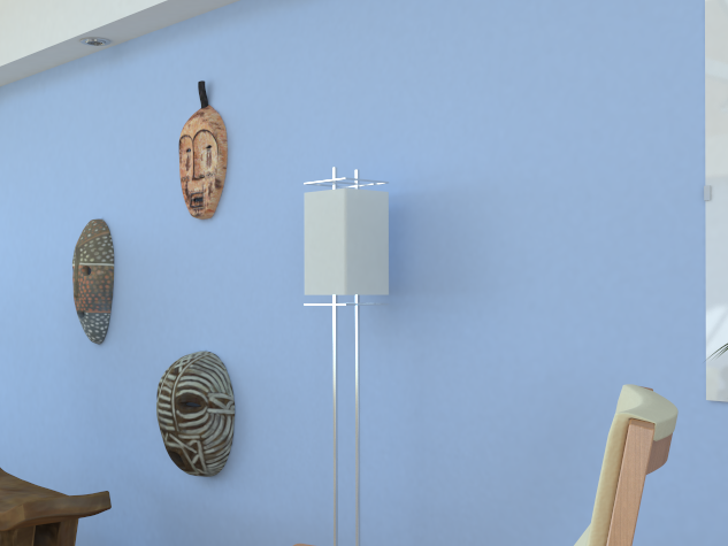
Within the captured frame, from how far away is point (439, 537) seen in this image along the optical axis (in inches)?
116

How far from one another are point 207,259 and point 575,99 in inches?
63.7

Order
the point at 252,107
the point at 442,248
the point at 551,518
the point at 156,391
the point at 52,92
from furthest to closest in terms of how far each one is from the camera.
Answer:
the point at 52,92, the point at 156,391, the point at 252,107, the point at 442,248, the point at 551,518

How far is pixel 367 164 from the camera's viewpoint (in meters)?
3.16

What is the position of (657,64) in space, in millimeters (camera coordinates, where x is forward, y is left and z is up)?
(2483, -688, 490)

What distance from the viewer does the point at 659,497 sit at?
246cm

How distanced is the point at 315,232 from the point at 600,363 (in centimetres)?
88

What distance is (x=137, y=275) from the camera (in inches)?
161

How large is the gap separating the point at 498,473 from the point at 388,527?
1.53 ft

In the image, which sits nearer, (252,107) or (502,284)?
(502,284)

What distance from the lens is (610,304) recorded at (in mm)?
2562

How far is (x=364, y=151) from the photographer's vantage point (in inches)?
125

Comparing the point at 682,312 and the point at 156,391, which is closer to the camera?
the point at 682,312

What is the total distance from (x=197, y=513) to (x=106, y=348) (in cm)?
89

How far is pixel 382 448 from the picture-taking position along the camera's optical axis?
10.2 ft

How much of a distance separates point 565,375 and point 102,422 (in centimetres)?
233

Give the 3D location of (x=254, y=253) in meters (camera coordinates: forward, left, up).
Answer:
(3.55, 0.38, 0.07)

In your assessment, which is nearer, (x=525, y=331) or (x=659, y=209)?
(x=659, y=209)

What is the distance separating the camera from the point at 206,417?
3.57 m

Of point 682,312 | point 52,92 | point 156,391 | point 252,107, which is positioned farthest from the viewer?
point 52,92

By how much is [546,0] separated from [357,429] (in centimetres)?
130

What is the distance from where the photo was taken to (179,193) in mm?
3883

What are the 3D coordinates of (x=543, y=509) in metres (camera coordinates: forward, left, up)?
(2.69, -0.46, -0.62)
